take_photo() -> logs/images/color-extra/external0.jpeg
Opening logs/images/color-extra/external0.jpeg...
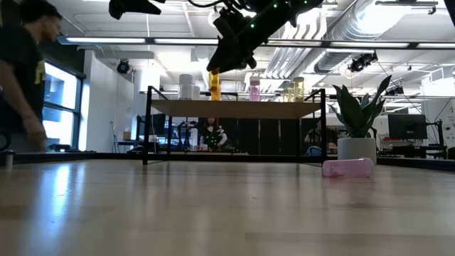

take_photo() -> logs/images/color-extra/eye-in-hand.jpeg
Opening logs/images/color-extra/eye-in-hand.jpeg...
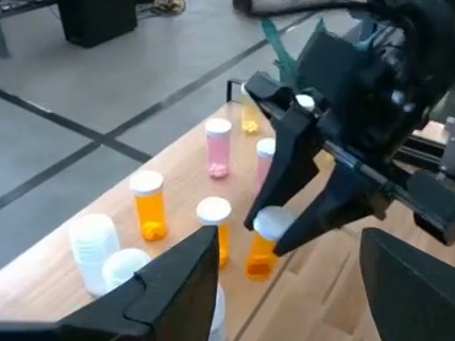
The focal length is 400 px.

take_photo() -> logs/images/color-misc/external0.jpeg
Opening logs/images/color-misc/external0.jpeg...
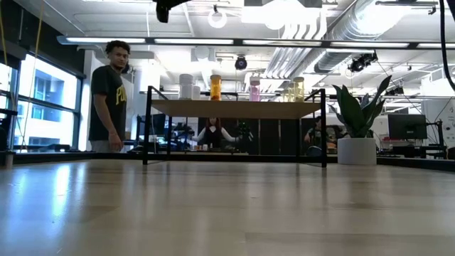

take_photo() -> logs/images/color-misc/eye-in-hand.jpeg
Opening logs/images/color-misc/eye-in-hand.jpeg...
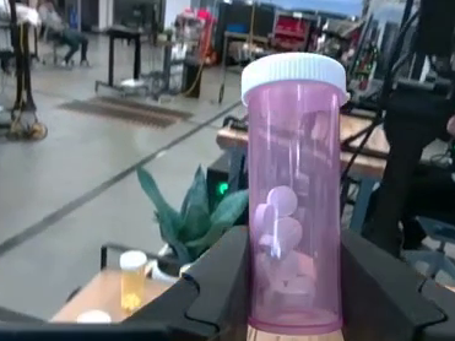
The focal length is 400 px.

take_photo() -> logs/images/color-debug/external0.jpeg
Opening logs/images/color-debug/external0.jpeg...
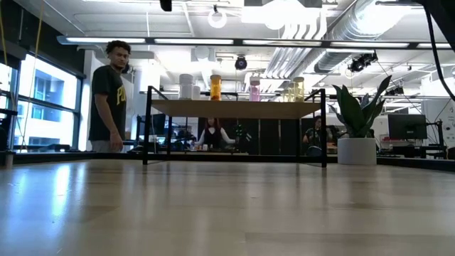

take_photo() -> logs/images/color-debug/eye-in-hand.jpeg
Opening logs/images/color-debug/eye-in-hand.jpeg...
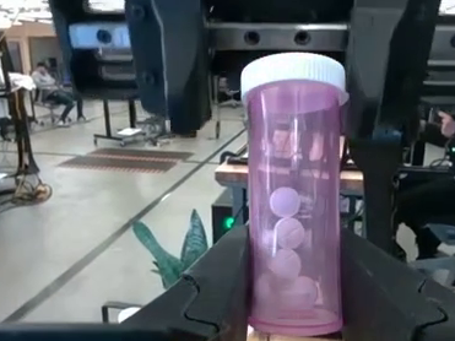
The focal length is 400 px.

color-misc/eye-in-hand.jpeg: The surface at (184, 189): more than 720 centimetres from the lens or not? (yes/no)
No.

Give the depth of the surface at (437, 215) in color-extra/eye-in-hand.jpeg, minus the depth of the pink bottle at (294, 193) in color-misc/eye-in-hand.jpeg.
14.1 centimetres.

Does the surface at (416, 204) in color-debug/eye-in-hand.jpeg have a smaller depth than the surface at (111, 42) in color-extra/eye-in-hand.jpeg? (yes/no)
Yes.

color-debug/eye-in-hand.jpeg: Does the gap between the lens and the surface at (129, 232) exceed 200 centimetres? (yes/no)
Yes.

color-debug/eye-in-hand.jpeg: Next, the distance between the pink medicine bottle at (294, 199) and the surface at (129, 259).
281.9 centimetres.

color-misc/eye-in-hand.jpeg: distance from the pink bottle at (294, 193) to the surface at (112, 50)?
628.7 centimetres.

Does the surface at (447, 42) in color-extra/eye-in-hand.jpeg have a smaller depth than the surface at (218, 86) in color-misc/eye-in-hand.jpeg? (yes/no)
Yes.

